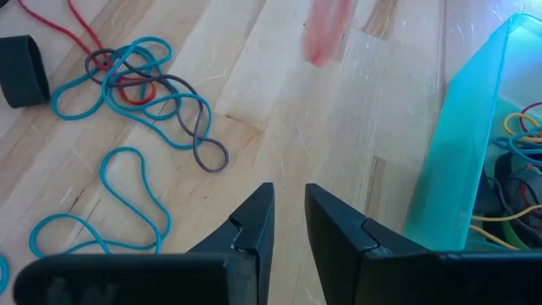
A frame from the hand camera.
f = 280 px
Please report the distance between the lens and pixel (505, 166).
Approximately 224 millimeters.
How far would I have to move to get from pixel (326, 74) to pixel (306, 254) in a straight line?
Approximately 150 millimeters.
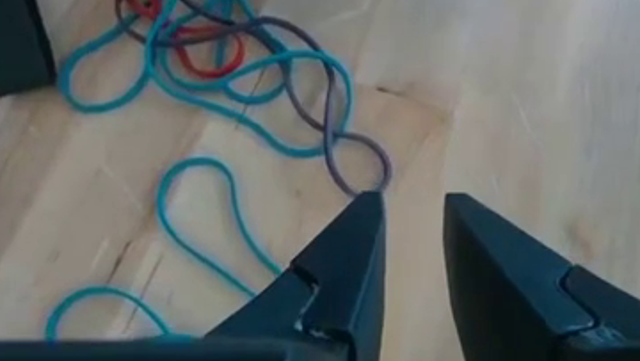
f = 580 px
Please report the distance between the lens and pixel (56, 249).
Approximately 206 millimeters.
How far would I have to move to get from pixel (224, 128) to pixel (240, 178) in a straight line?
Approximately 21 millimeters.
